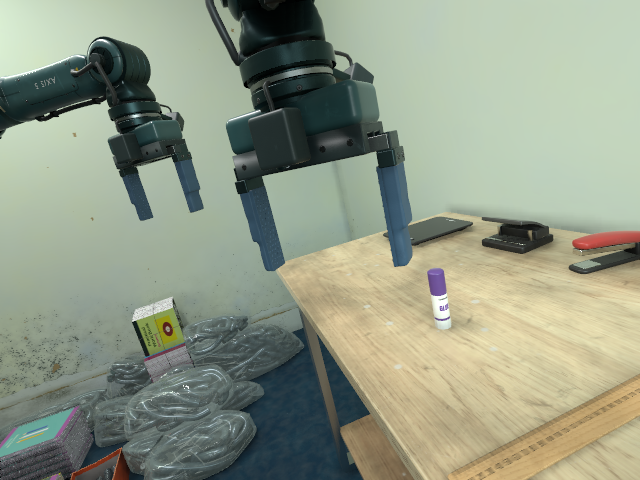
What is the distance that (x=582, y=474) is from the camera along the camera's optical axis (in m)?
0.295

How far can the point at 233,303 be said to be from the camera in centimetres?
216.6

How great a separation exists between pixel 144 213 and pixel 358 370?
417 mm

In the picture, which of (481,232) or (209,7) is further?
(481,232)

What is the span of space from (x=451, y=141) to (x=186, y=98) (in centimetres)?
145.8

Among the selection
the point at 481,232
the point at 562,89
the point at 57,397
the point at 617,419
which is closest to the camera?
the point at 617,419

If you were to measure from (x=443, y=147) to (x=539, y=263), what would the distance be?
1.981 ft

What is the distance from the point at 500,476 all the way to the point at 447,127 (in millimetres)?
1036

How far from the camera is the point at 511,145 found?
2.997ft

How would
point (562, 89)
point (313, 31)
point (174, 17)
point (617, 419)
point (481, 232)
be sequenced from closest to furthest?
1. point (313, 31)
2. point (617, 419)
3. point (562, 89)
4. point (481, 232)
5. point (174, 17)

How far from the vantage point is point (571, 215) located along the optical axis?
81.1cm

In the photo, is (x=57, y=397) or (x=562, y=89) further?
(x=57, y=397)

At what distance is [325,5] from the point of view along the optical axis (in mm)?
1712

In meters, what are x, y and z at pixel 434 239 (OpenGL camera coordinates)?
(0.325, 0.001, -0.980)

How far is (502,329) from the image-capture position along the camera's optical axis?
1.682 feet

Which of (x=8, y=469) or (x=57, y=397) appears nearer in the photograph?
(x=8, y=469)

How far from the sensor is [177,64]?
1847mm

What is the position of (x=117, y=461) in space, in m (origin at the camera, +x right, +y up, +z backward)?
(-0.814, -0.891, -1.389)

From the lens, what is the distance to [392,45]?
1.284m

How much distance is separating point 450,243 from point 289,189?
1.375 m

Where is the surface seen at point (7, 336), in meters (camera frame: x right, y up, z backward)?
(-1.662, -0.513, -1.837)

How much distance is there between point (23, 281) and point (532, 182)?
2.327 meters

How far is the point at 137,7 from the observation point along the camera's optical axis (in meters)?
1.751
